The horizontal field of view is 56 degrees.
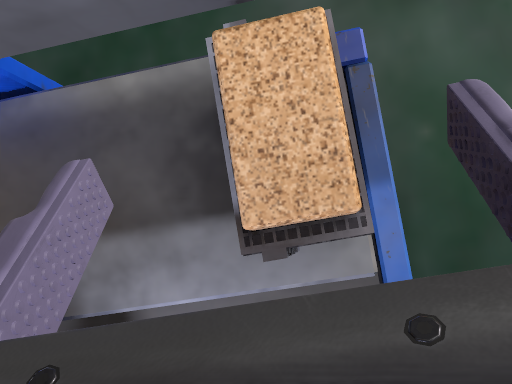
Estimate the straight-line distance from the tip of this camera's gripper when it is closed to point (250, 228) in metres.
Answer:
0.10

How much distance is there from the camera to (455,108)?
13.2cm

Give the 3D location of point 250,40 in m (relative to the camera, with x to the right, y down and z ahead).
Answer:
(-0.003, -0.081, 0.256)

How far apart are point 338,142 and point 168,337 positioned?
191mm

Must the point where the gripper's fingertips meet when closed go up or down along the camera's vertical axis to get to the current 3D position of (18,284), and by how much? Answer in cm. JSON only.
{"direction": "down", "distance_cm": 3.4}

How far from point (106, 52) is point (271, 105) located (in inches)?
45.02

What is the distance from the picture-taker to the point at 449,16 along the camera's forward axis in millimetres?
1141

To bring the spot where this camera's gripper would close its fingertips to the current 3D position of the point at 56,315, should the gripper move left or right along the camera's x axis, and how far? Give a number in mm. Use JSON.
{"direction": "left", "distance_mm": 53}

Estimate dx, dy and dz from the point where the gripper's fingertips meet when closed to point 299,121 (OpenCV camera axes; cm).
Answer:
(1.9, -2.3, 9.6)

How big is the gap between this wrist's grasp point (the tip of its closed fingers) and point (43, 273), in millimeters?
73

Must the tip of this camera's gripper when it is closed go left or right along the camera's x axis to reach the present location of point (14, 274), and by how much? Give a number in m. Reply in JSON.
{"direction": "left", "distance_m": 0.059}

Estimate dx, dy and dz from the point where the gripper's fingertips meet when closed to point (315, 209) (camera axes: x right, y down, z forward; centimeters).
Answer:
(2.7, 2.2, 9.1)

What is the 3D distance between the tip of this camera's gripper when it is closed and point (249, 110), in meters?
0.10

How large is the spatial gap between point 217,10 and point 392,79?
18.73 inches

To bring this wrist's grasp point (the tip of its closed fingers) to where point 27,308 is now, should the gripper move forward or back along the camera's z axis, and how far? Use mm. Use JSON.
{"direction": "back", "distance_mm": 41}

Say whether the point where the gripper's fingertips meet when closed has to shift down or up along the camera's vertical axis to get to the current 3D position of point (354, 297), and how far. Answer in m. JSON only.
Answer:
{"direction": "down", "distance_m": 0.027}

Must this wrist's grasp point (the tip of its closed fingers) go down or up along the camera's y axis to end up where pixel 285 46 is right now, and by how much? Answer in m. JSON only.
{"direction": "up", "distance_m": 0.063}

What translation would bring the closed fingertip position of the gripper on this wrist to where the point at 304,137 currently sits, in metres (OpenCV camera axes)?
(0.022, -0.015, 0.095)

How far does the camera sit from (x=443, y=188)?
3.641 ft

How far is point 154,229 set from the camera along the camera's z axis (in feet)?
1.28
